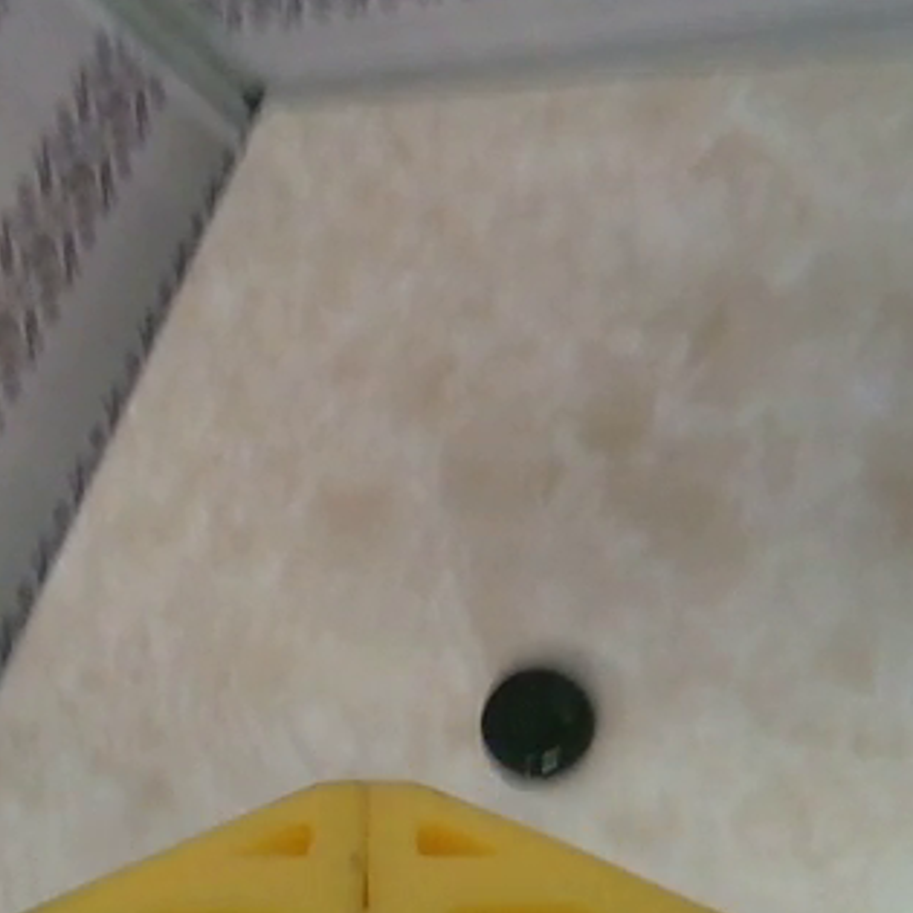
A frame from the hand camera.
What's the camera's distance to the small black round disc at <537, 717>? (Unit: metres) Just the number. 0.461
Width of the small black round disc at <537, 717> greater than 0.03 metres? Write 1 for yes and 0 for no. 1
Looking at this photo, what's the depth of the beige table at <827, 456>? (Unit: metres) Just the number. 0.457
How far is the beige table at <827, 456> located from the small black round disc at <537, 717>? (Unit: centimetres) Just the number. 15.7
